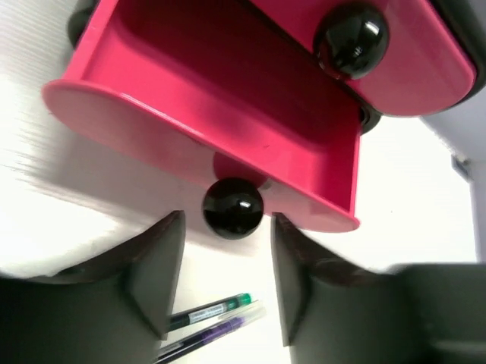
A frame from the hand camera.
Looking at the thin purple pen near (200, 340) and the round black knob, the camera sits closer to the round black knob.
Looking at the thin green-ended pen near (213, 309) and the white table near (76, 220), the camera sits closer to the white table.
The real-world width of the round black knob is close to 29mm.
